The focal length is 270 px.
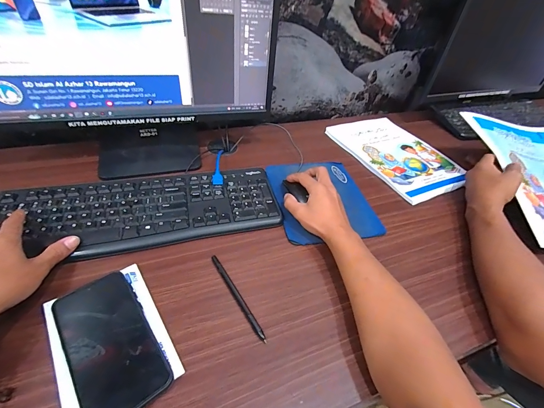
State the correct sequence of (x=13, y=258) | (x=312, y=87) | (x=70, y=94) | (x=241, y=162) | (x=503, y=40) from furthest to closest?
1. (x=503, y=40)
2. (x=312, y=87)
3. (x=241, y=162)
4. (x=70, y=94)
5. (x=13, y=258)

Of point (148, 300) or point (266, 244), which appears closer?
point (148, 300)

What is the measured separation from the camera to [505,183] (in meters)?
0.476

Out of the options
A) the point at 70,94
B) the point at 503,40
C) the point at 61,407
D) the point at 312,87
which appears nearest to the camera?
the point at 61,407

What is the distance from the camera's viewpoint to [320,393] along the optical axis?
0.295m

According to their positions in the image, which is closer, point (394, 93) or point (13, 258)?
point (13, 258)

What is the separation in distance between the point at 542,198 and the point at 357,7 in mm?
558

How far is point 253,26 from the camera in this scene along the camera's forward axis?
47.4 cm

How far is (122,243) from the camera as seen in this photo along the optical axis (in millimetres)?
399

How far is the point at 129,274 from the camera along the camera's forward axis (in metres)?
0.370

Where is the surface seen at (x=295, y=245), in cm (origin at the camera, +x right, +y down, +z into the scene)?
(3.8, 6.6, 43.7)

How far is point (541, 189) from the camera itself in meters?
0.537

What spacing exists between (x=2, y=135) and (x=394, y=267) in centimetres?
76.5

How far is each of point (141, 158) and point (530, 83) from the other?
3.919 feet

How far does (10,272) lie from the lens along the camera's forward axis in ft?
0.984

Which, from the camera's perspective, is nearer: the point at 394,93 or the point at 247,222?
the point at 247,222

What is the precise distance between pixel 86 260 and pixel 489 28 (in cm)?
117.5

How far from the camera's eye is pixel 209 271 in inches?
15.35

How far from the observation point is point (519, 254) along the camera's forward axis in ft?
1.217

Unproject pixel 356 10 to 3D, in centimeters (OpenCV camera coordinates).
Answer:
(19.6, -45.3, 64.2)

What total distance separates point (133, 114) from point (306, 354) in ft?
1.607

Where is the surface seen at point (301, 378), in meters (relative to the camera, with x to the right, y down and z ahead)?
(0.032, 0.194, 0.304)

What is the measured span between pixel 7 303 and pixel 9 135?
17.18 inches
